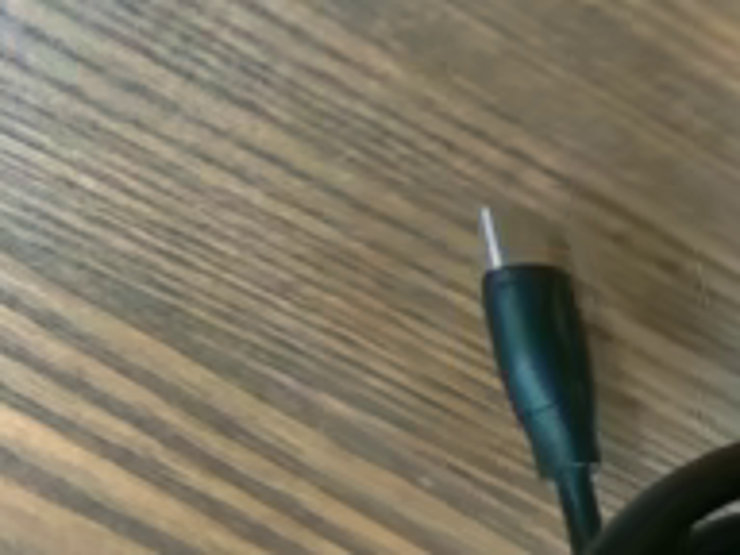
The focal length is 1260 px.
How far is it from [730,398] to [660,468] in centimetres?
1.2

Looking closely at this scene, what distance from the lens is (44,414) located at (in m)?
0.14

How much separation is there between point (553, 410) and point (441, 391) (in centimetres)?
1.3

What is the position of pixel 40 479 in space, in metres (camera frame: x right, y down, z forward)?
(-0.036, 0.023, 0.146)

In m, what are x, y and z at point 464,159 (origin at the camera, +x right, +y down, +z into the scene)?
(0.011, -0.012, 0.137)

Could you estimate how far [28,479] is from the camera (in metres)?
0.15

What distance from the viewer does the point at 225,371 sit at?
0.468 ft

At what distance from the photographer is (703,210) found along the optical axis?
0.14m

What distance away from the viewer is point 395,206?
0.453 ft

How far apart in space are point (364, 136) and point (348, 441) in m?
0.03

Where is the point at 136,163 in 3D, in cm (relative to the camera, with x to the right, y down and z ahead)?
(-2.4, -1.2, 13.8)

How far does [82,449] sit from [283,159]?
0.04 m

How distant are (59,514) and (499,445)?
0.165 ft

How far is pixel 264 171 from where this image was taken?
138 mm

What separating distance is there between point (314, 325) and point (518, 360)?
2.3 cm

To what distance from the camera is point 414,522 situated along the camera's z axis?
0.15 meters

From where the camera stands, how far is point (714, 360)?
140 millimetres

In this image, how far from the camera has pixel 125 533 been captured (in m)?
0.15
